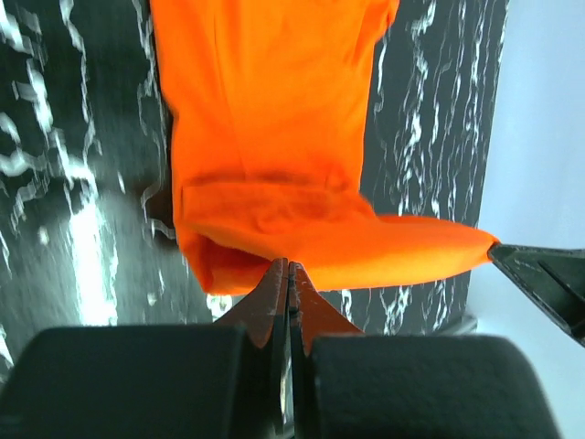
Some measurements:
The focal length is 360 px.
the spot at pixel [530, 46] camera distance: 64.4 centimeters.
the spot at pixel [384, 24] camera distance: 39.4 centimeters.
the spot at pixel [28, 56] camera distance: 20.8 centimeters.
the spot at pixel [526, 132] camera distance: 66.1 centimeters.
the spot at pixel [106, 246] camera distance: 25.6 centimeters.
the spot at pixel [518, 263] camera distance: 28.7 centimeters.
